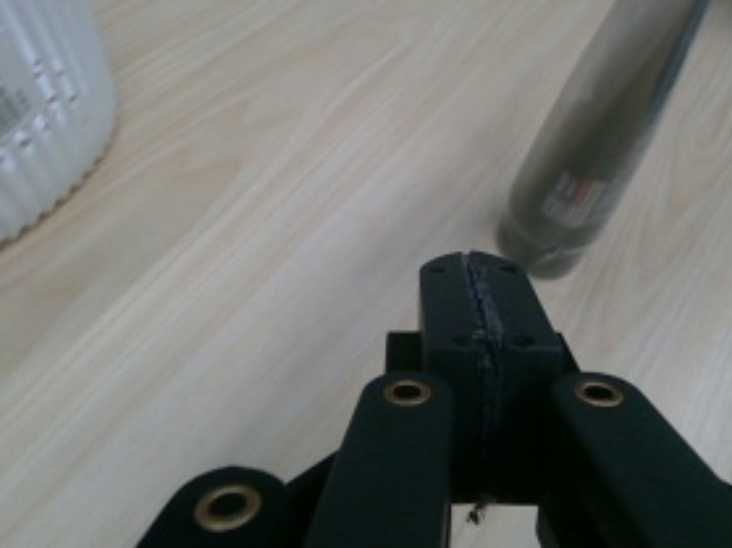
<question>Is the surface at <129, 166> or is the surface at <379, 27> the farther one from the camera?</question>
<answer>the surface at <379, 27></answer>
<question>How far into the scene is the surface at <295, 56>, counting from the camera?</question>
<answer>286 mm</answer>
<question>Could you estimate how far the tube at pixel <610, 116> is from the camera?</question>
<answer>155 mm</answer>
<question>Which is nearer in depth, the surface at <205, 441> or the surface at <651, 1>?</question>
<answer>the surface at <651, 1></answer>
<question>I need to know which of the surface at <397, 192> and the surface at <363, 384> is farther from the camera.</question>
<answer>the surface at <397, 192></answer>
